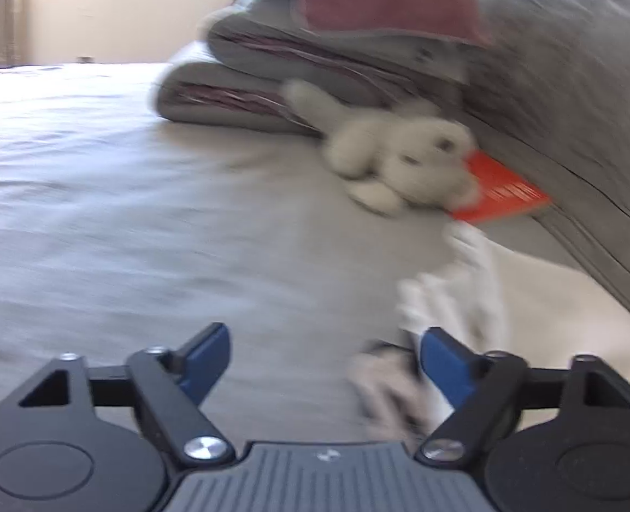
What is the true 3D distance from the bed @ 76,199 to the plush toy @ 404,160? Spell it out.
seventeen inches
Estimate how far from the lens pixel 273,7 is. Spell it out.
twenty-three inches
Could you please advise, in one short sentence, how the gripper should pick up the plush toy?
Please grasp it gently around its soft body and lift it slowly.
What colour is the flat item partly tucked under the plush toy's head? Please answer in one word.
Red
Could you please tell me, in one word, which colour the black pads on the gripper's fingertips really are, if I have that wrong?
Blue
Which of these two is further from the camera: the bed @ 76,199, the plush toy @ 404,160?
the plush toy
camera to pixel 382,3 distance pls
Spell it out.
twenty inches
